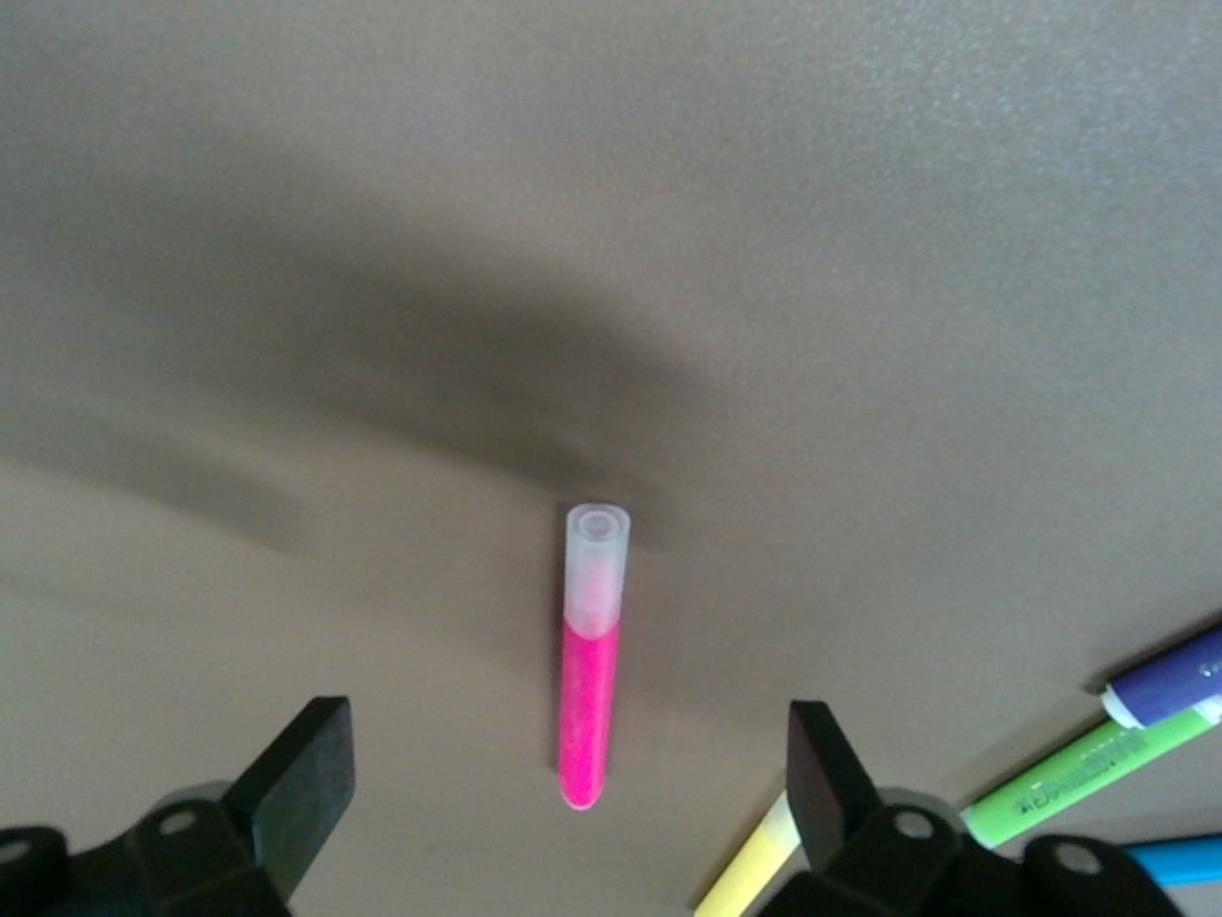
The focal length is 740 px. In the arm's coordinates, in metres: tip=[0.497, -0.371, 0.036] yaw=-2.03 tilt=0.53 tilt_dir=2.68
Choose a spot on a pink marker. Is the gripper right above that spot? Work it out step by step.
Pink marker: at (596, 539)
Spot straight below the gripper: (576, 620)
Offset right in the image ≈ 0.006 m
Offset up in the image ≈ 0.026 m
Image right, in the arm's axes = (cos(yaw), sin(yaw)) = (cos(-2.03), sin(-2.03)) = (-0.443, -0.896)
Image up, in the arm's axes = (-sin(yaw), cos(yaw)) = (0.896, -0.443)
Move = offset right × image right + offset up × image up = 0.006 × (-0.443, -0.896) + 0.026 × (0.896, -0.443) = (0.021, -0.017) m
Goal = tip + move = (0.497, -0.371) + (0.021, -0.017) = (0.518, -0.388) m
Distance to move = √(0.021² + (-0.017)²) = 0.027 m
Lined up (within 0.02 m)? 0.027 ≥ 0.02, so no
